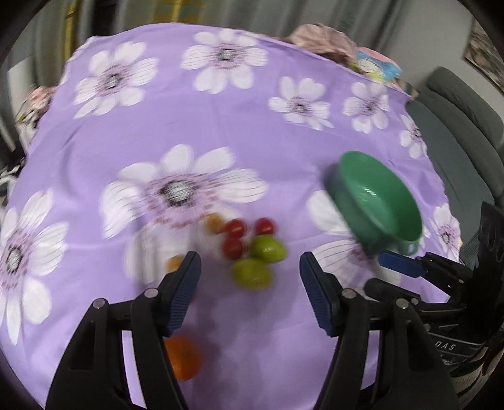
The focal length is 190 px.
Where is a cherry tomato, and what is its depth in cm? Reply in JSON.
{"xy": [265, 226], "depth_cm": 24.4}
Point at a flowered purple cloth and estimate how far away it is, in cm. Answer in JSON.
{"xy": [167, 125], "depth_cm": 35.0}
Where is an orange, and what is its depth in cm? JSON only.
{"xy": [184, 356], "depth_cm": 11.7}
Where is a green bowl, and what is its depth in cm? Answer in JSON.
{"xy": [377, 205], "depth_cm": 36.0}
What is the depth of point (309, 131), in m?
0.484
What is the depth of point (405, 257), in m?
0.150
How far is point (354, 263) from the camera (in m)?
0.231
